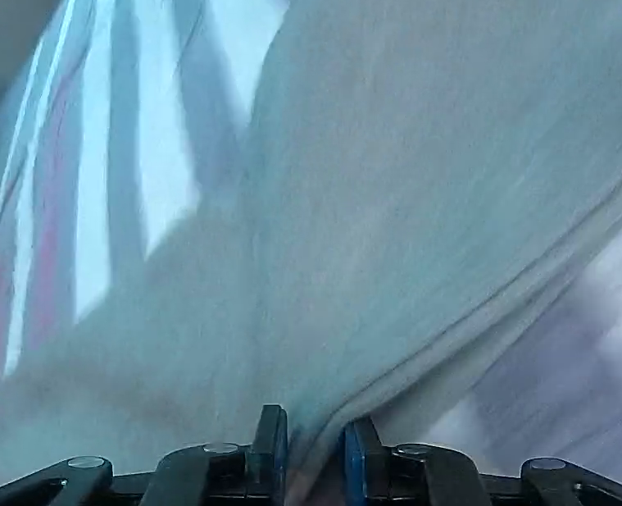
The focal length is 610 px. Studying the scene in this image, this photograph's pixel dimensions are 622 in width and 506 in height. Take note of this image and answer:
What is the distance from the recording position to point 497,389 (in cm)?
13.5

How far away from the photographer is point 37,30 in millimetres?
1649

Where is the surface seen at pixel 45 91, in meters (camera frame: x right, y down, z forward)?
(-0.412, -0.253, 0.863)

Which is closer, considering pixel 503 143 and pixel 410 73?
pixel 503 143

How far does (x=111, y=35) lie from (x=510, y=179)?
570 millimetres

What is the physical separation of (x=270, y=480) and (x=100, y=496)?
1.07 inches

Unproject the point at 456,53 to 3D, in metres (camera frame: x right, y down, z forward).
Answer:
(0.042, -0.058, 0.167)

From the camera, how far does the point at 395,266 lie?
0.16 metres

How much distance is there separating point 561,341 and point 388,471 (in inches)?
2.22

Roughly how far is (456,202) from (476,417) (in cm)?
5.4

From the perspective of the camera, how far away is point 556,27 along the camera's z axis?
14.4 cm

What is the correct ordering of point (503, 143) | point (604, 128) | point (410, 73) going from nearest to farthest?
point (604, 128), point (503, 143), point (410, 73)

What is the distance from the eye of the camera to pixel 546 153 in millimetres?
137

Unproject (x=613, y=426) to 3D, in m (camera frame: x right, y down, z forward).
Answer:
(0.063, 0.036, 0.113)

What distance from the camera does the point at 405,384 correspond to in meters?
0.14

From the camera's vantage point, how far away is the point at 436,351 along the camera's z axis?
143 mm

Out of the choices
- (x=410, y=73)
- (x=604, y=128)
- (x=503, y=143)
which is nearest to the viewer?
(x=604, y=128)

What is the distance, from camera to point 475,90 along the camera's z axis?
0.16 metres

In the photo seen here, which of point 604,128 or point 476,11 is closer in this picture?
point 604,128

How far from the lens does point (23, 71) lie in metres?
1.31

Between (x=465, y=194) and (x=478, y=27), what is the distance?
0.173ft

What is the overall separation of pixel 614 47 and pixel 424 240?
0.07 metres
